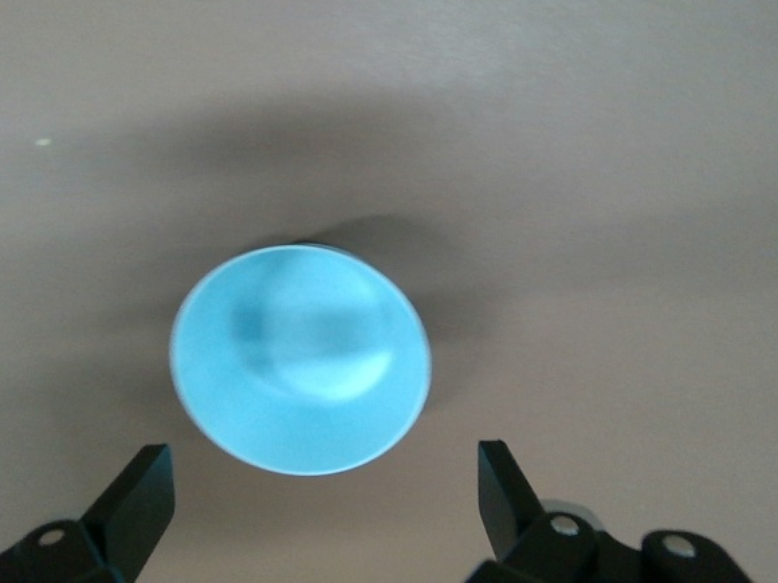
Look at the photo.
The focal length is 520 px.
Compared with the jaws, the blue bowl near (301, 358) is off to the left.
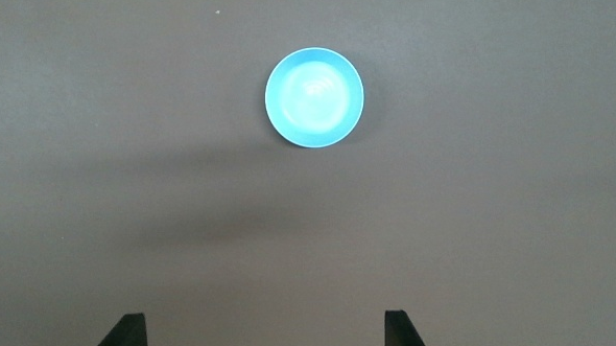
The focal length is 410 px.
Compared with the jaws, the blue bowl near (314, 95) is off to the right.
